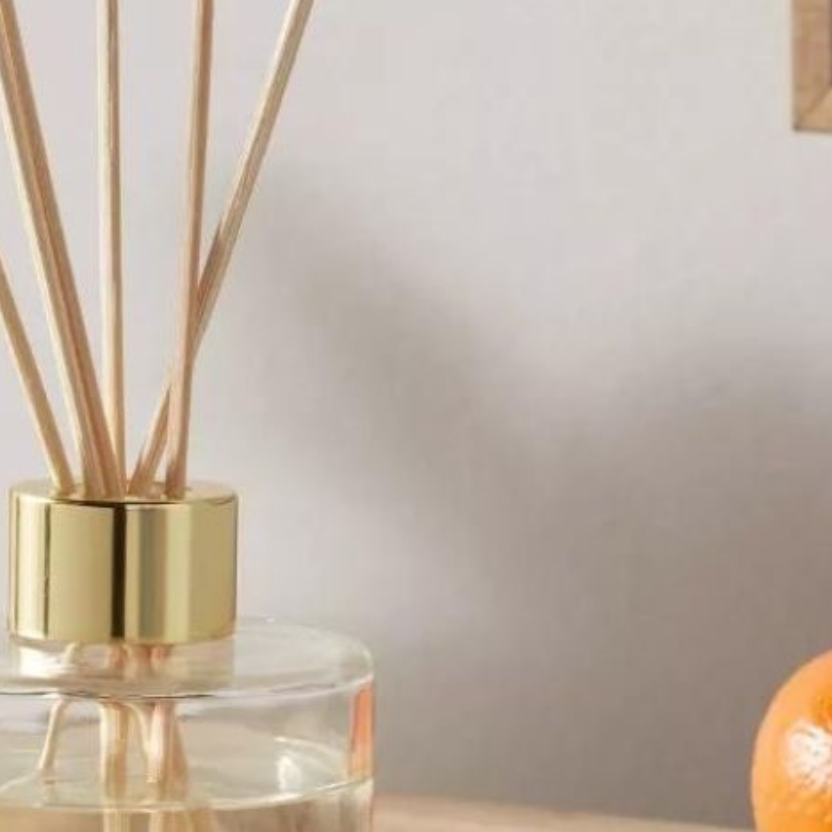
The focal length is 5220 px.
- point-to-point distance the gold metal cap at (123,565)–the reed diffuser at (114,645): 0.015 m
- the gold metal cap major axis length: 0.034 m
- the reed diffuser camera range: 0.808 m
